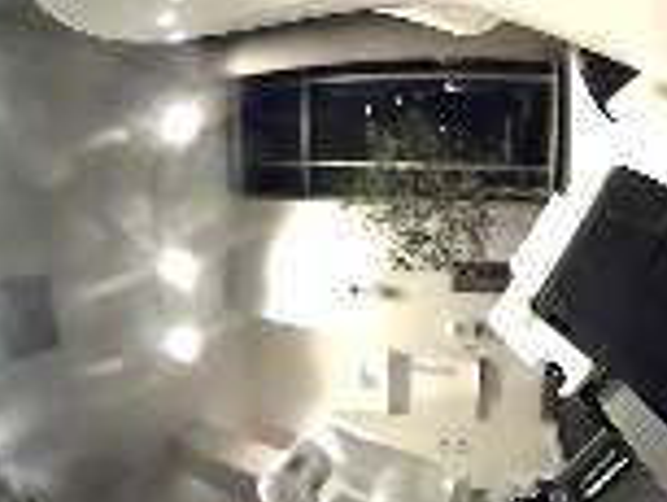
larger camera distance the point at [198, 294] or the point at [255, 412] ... The point at [255, 412].
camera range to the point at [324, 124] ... 3.7 m.
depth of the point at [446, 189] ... 2.5 m.
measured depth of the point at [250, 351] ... 4.2 m.
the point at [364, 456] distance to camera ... 0.5 m.
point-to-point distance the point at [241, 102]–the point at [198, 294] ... 2.2 m.
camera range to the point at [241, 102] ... 3.8 m.
